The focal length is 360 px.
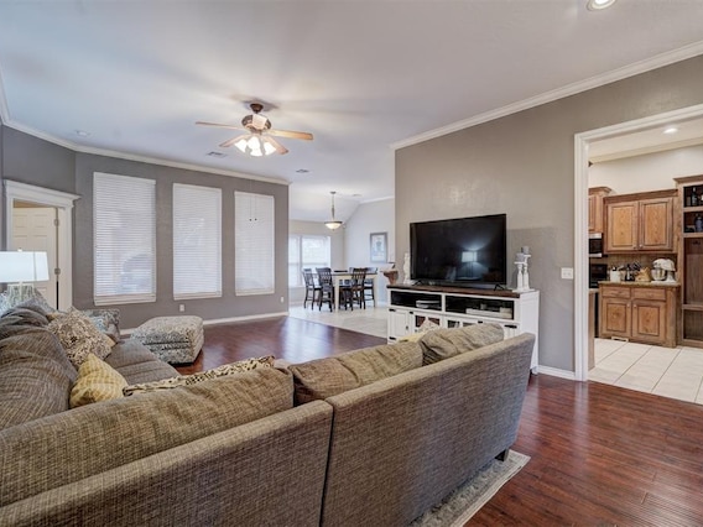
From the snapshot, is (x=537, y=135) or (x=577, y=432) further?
(x=537, y=135)

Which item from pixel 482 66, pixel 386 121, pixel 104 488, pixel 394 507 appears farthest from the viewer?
pixel 386 121

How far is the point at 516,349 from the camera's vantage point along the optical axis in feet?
6.47

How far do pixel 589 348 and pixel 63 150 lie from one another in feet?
23.8

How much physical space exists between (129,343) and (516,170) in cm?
433

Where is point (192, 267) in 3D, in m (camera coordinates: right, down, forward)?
(-2.83, 0.08, 6.62)

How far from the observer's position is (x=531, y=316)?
146 inches

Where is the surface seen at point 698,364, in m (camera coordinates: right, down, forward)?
(3.83, 1.11, 3.89)

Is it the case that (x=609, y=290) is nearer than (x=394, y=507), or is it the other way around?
(x=394, y=507)

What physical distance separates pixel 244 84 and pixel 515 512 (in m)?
3.87

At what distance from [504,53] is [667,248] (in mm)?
3976

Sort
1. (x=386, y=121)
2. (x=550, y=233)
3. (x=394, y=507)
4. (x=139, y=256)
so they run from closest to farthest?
(x=394, y=507), (x=550, y=233), (x=386, y=121), (x=139, y=256)

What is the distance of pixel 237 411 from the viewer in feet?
3.66

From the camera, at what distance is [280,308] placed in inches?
307

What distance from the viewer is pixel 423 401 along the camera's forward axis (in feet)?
4.91

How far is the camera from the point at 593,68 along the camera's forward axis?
318 centimetres

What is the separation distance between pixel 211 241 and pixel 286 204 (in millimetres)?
1775

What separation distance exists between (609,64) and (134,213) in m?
6.54

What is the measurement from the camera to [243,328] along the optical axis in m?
6.38

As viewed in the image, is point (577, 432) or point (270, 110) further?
point (270, 110)

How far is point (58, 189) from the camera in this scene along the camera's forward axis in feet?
17.2

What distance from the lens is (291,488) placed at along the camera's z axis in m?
1.15

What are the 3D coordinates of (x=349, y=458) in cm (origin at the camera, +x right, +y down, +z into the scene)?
(0, 69, 130)
